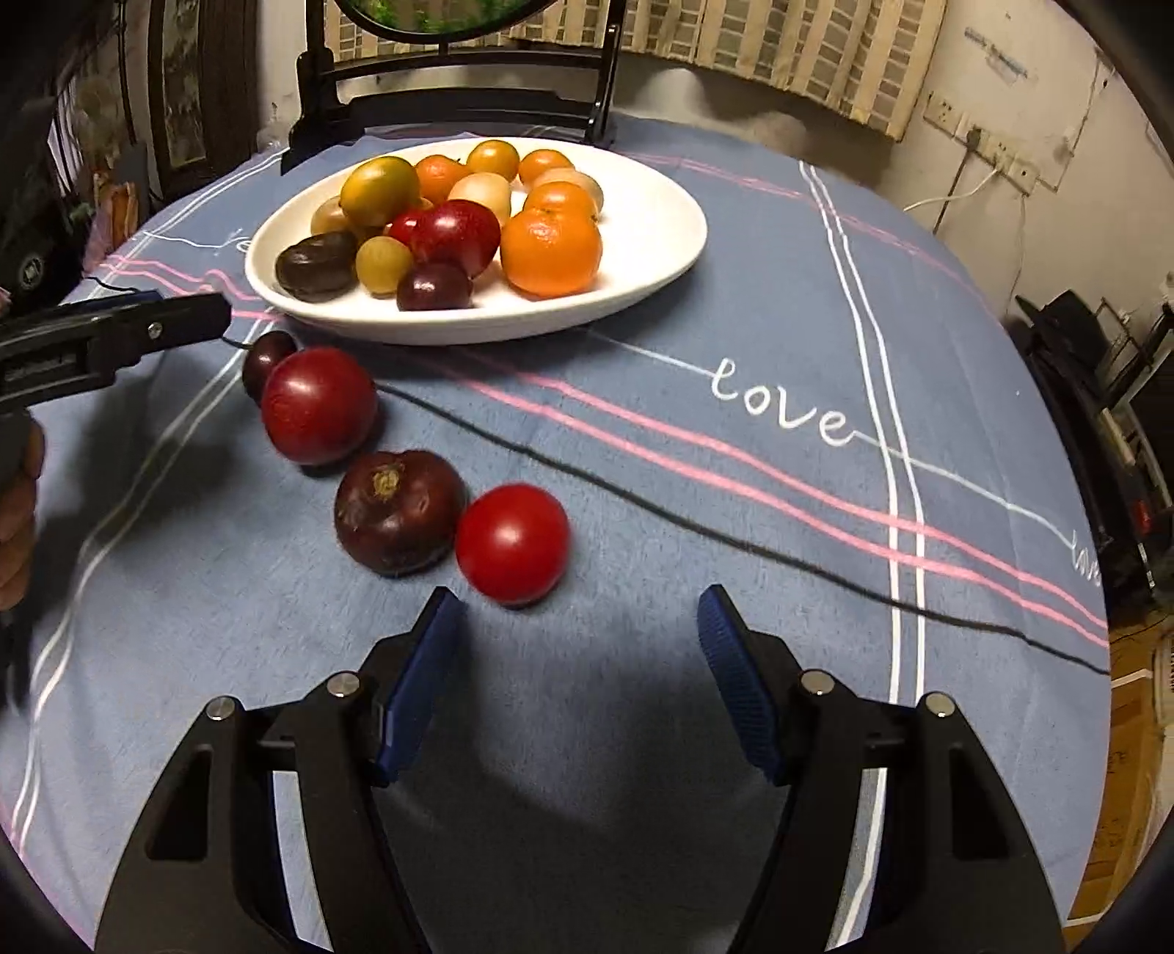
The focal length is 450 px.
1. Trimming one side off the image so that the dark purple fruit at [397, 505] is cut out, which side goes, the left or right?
Left
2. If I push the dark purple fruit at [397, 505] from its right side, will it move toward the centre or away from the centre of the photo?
Away from the centre
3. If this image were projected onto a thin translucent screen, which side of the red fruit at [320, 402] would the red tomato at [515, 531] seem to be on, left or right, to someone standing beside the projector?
Right
